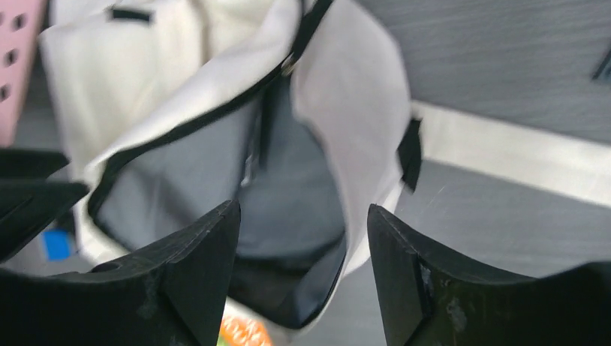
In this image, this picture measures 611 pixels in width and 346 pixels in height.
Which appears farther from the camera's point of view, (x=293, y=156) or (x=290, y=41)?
(x=293, y=156)

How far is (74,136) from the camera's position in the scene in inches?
12.72

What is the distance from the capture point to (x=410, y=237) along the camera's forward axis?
0.326 ft

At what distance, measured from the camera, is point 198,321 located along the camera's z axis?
0.317ft

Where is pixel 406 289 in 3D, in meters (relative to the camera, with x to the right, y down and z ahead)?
(0.028, 0.033, 0.091)

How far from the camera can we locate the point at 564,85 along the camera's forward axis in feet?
0.85

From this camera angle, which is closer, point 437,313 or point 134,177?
point 437,313

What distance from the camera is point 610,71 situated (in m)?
0.24

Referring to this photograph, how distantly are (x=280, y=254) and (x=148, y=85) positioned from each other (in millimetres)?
208

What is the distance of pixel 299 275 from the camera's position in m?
0.33

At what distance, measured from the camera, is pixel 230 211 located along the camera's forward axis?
0.13m

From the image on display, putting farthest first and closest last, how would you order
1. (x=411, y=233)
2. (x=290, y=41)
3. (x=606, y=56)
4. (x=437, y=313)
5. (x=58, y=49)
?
(x=58, y=49) → (x=606, y=56) → (x=290, y=41) → (x=411, y=233) → (x=437, y=313)

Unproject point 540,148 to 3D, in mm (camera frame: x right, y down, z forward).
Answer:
(200, -21, 271)

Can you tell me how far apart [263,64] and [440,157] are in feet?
0.60

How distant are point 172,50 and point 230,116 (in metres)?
0.08

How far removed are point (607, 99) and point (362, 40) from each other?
200mm

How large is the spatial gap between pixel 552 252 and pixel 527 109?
128mm

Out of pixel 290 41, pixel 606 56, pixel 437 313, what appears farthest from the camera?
pixel 606 56

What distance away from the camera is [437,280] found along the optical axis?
7.0 centimetres

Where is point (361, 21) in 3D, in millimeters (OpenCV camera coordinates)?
(48, -130, 278)

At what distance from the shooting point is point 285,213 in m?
0.33

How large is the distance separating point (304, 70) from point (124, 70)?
174 millimetres

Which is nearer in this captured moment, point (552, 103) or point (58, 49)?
point (552, 103)
